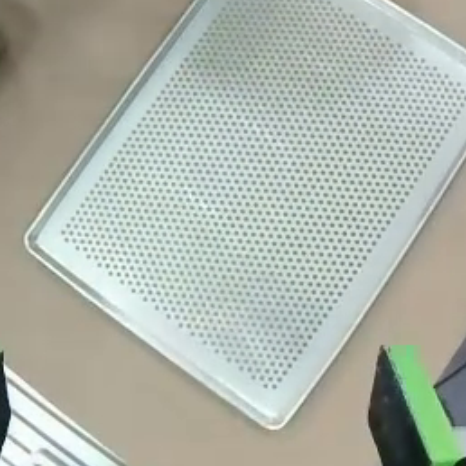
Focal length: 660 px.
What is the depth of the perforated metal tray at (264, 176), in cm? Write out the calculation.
Physical size ≈ 40.9 cm
Edge pixels: (147, 342), (387, 3)
Apparent size = sqrt((387 - 147)^2 + (342 - 3)^2) = 415 px
Depth = focal length * physical size / apparent size = 660 * 40.9 / 415 = 65.0 cm
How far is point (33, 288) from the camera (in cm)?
63.1
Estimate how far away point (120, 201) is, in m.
0.633
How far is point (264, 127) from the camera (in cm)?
62.7
